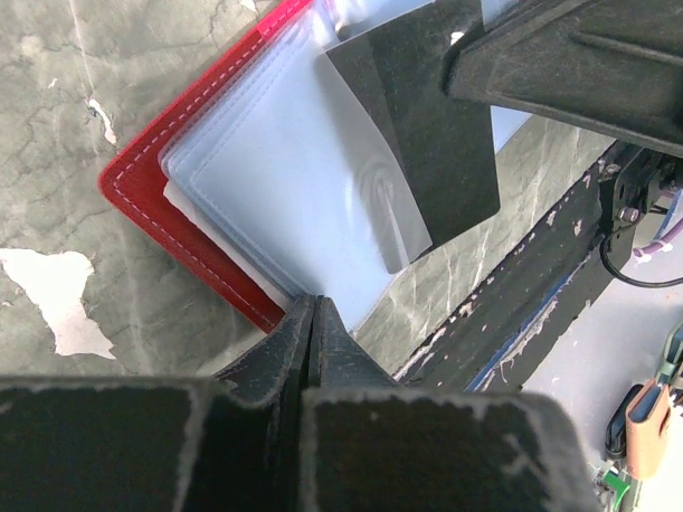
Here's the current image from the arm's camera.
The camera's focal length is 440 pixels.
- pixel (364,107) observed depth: 13cm.
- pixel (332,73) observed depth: 12cm.
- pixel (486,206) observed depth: 17cm.
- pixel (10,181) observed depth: 9cm.
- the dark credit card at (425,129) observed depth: 14cm.
